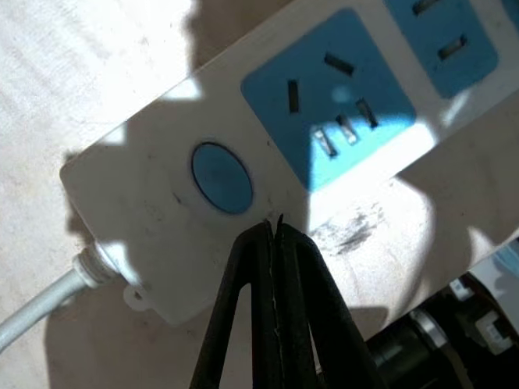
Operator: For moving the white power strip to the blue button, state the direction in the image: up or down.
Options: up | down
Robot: up
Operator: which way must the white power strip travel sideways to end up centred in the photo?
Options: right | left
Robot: right
